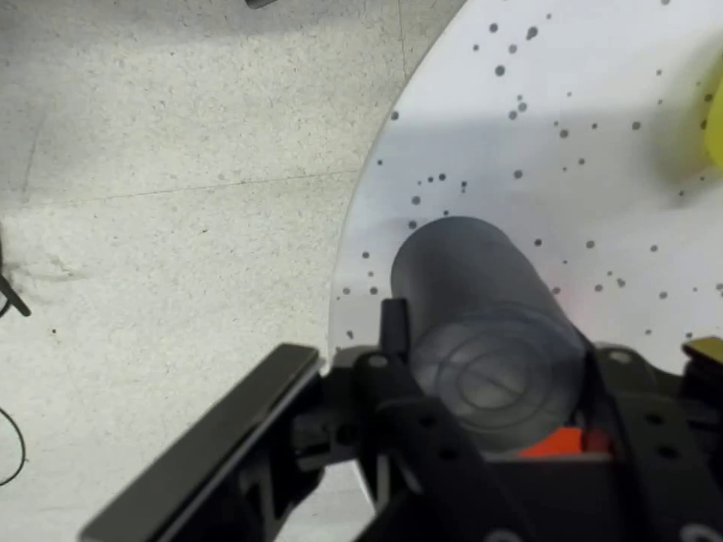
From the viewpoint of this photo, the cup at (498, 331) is 13cm away.
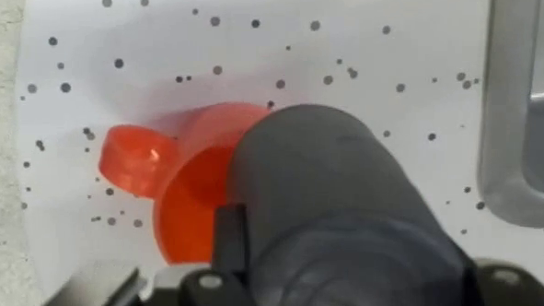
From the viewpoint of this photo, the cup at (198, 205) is 20cm away.
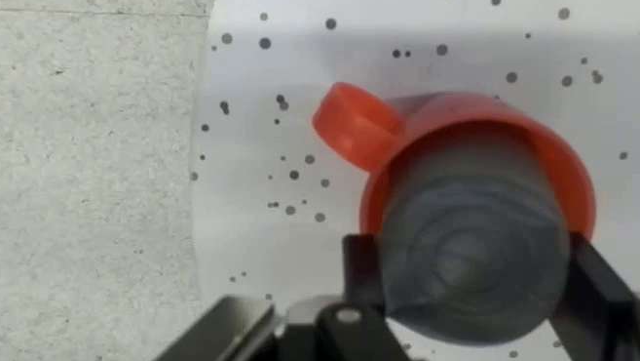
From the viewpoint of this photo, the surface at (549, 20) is 20cm away.
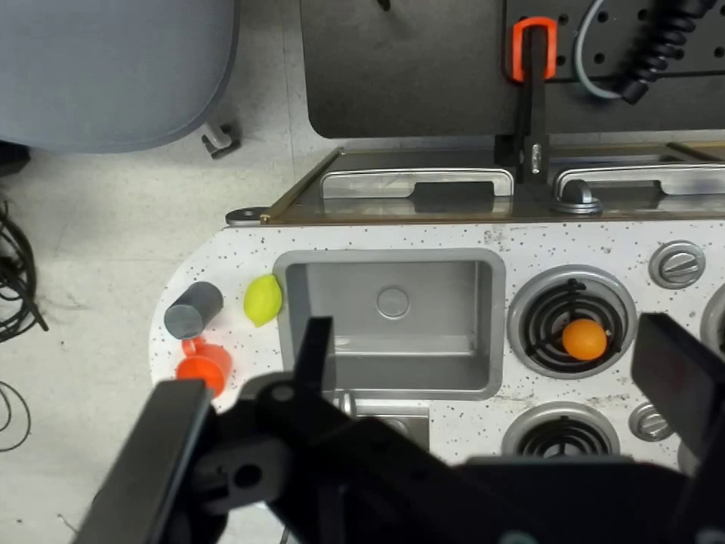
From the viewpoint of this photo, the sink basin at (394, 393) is 65cm away.
